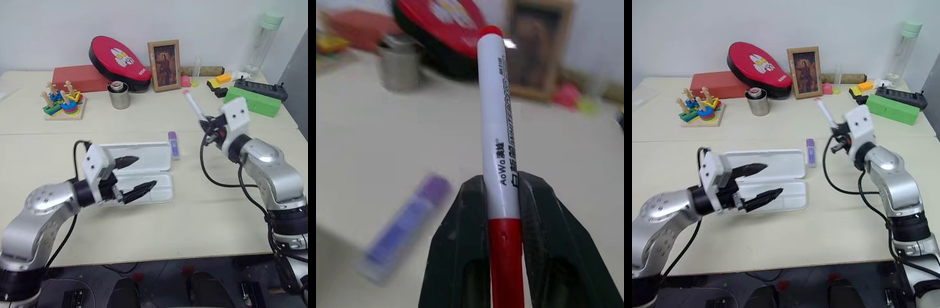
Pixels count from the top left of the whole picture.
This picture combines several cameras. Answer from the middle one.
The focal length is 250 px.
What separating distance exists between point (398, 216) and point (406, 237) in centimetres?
2.9

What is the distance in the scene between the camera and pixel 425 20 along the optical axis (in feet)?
1.38

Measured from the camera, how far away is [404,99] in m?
0.45

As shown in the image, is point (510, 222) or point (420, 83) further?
point (420, 83)

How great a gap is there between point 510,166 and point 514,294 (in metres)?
0.04

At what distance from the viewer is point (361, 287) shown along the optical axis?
0.20 metres

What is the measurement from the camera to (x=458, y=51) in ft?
1.48

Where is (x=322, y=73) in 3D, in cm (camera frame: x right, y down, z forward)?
(-26.9, -14.7, 46.7)

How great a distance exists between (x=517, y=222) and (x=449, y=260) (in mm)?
33

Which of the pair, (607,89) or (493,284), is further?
(607,89)

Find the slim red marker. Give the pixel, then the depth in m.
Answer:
(496, 115), 0.108 m

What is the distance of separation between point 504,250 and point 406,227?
17.5 centimetres

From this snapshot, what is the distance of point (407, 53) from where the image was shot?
41.4 cm

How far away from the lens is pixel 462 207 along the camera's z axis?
0.08 metres

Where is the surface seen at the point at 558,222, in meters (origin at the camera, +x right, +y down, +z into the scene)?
(0.024, 0.018, 0.067)

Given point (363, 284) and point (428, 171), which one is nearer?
point (363, 284)

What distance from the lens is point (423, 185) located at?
0.951 feet

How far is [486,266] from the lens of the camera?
0.201 ft
